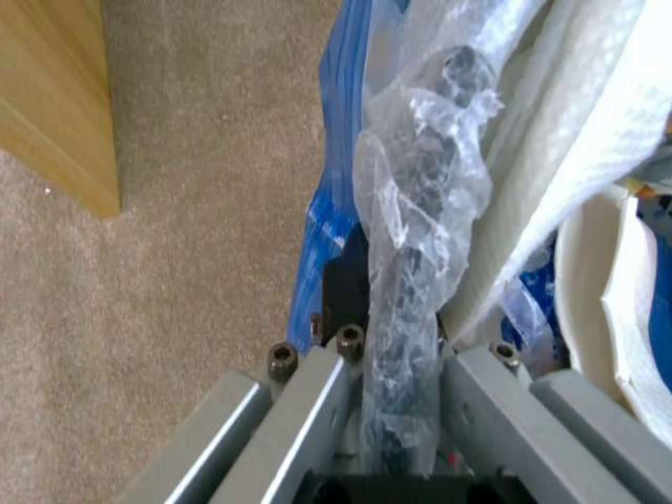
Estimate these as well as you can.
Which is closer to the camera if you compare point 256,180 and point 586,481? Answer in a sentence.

Point 586,481 is in front.

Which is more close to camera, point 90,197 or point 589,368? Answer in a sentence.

The closer one is point 589,368.

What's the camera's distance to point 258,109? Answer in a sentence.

The camera is 48.1 cm from point 258,109.

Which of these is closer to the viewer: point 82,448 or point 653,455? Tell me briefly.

Point 653,455, it seems.

